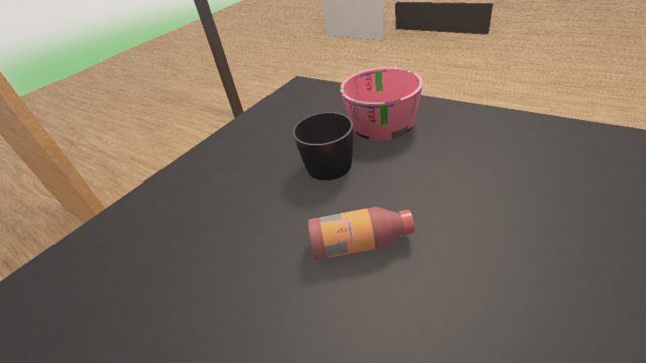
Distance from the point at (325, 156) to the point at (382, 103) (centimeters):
13.5
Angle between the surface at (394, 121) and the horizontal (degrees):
79
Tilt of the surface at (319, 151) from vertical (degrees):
4
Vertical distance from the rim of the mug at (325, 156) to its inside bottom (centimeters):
7.2
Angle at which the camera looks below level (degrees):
40
